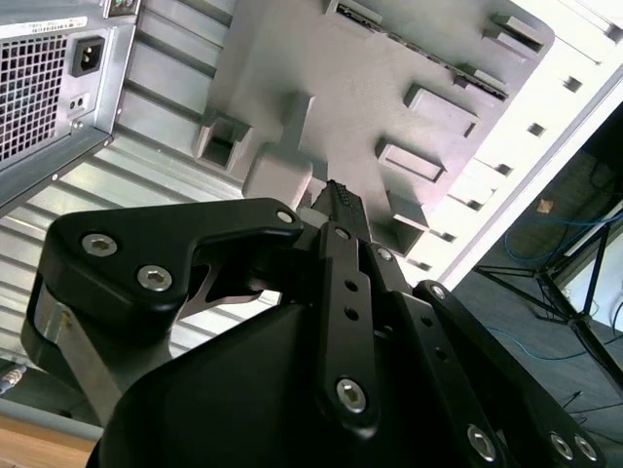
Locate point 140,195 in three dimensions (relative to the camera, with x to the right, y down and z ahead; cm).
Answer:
(-15.9, -3.3, 36.0)

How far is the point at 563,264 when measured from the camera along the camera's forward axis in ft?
4.14

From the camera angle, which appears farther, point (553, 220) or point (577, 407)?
point (577, 407)

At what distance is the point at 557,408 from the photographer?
9.0cm

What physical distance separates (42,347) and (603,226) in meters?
1.30

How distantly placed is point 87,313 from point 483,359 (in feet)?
0.31

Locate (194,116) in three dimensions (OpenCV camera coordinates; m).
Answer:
(-0.097, -0.095, 0.320)

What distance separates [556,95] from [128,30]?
0.33 meters

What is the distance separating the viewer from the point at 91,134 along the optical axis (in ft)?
1.01

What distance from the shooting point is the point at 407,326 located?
93 mm

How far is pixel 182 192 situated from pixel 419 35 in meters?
0.24

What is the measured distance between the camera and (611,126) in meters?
1.08

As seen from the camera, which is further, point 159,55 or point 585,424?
point 585,424

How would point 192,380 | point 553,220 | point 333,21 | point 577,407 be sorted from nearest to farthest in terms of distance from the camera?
point 192,380
point 333,21
point 553,220
point 577,407

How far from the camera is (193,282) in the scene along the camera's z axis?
0.10 metres

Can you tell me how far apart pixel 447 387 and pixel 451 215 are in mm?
305

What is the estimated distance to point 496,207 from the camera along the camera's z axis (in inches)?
13.85

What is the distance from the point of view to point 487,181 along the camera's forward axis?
1.114ft

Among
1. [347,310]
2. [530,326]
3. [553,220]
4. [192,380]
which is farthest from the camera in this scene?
[530,326]

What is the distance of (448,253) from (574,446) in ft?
1.03

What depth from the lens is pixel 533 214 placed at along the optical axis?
49.12 inches

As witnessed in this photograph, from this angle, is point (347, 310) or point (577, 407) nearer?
point (347, 310)

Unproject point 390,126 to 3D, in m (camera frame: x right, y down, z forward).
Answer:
(0.065, -0.084, 0.310)
